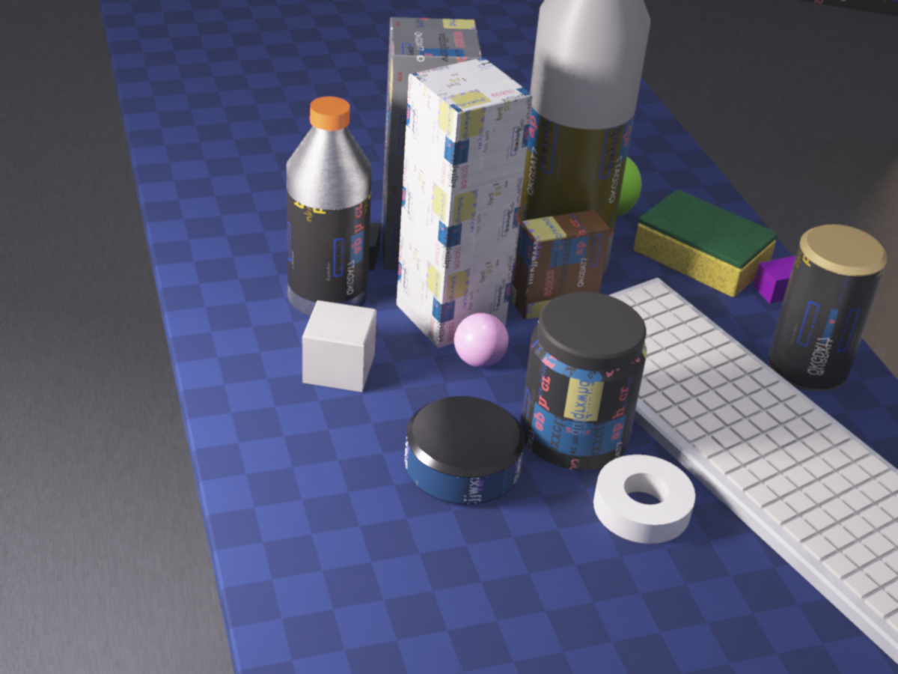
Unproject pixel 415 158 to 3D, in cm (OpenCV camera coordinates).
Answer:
(-2.6, -13.7, 100.2)

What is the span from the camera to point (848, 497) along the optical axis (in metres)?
0.935

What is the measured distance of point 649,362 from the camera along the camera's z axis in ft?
3.417

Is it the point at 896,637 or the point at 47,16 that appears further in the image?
the point at 47,16

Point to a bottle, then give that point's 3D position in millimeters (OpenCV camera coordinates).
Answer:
(328, 212), at (-94, -97, 1021)

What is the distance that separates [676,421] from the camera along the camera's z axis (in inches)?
38.88

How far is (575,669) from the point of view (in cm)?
82.1

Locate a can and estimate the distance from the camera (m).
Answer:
(464, 450), 0.920 m

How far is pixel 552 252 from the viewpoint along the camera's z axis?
106.5cm

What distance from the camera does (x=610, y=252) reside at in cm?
116.4

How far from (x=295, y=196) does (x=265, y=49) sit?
0.492 meters

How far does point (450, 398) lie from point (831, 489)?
11.11 inches

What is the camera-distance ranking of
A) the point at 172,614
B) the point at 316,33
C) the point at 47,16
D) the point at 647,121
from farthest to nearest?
the point at 47,16
the point at 172,614
the point at 316,33
the point at 647,121

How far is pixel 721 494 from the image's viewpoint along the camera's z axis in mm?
943

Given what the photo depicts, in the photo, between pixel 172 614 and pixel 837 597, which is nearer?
pixel 837 597

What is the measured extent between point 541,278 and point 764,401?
205 millimetres

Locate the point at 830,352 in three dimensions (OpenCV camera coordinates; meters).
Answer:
(0.298, 0.012, 1.024)

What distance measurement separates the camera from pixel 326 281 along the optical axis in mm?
1062

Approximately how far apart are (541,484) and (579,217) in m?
0.249
